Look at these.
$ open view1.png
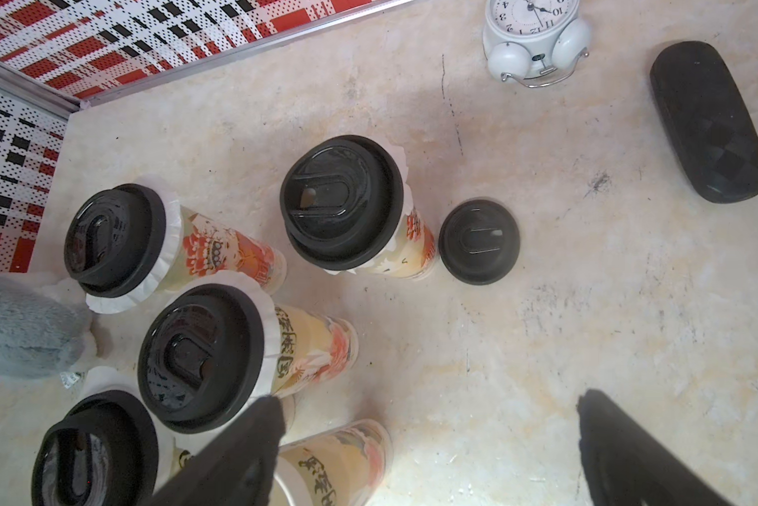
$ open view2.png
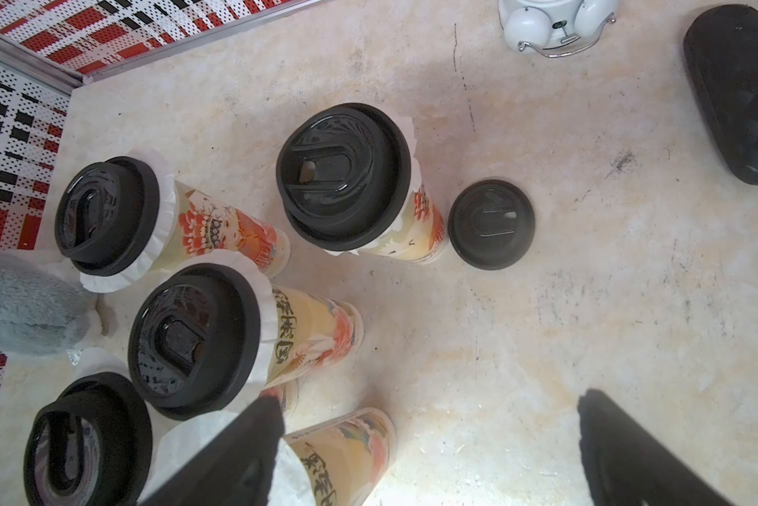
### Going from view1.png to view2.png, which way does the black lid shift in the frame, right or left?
Left.

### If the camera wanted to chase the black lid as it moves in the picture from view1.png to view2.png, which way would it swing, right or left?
Left.

